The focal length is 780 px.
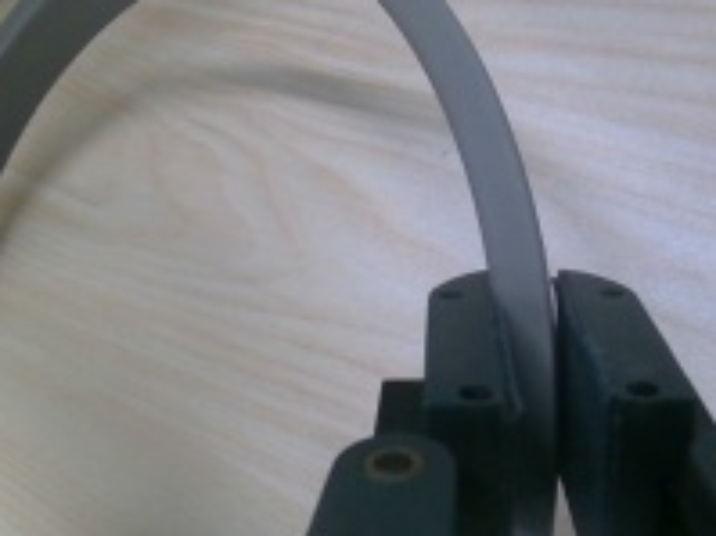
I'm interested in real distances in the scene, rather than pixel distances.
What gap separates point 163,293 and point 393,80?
0.259ft

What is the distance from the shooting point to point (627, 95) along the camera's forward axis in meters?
0.158

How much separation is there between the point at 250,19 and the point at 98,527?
13.6 centimetres

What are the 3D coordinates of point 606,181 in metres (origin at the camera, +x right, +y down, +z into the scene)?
(0.051, -0.018, 0.156)

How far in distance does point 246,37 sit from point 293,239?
6.2cm

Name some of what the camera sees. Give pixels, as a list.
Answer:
- thin band (512, 307)

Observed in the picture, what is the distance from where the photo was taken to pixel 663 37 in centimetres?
15.8

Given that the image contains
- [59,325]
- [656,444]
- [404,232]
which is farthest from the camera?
[59,325]

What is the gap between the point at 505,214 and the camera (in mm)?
101

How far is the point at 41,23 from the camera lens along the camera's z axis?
8.03 inches

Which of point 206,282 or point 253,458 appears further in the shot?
point 206,282

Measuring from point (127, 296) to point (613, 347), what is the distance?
155 millimetres

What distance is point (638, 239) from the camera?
0.149 meters

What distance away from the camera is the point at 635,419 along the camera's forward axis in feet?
0.239

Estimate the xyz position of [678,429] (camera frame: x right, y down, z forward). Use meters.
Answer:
(0.031, 0.016, 0.072)

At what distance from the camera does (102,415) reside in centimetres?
20.5

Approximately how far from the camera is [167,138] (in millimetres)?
221

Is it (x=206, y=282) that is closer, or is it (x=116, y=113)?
(x=206, y=282)
